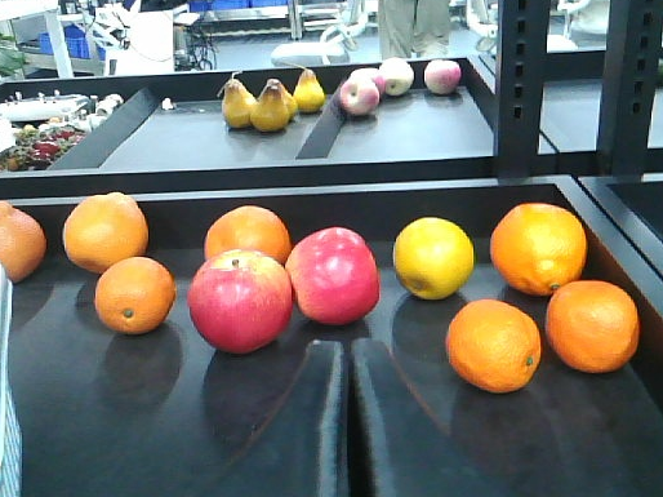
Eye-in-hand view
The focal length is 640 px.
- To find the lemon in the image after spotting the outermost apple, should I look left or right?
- Right
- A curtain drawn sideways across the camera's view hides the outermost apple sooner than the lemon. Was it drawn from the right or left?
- Left
